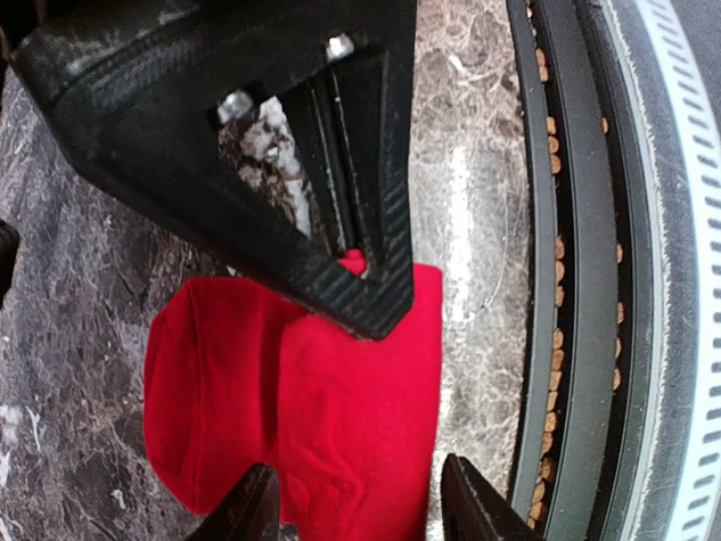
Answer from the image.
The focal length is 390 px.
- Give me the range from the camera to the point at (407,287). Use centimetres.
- Approximately 9.0cm.
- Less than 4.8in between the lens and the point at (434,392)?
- Yes
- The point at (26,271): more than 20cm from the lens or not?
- No
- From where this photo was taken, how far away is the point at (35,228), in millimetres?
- Around 119mm.
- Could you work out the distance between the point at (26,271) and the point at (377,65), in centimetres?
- About 15.0cm, straight-line.
